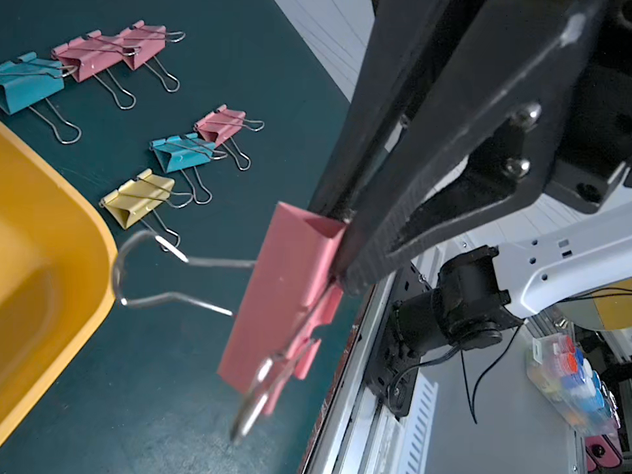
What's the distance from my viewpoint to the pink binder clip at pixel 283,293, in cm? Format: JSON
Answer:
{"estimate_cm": 10.8}
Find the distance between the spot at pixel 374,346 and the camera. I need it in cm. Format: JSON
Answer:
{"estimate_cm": 47.8}
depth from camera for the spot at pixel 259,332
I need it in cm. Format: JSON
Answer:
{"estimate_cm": 11.2}
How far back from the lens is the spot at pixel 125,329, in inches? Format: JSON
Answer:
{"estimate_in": 12.3}
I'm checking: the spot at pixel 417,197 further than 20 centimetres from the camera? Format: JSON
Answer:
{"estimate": false}
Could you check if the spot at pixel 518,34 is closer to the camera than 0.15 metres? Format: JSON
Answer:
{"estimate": true}
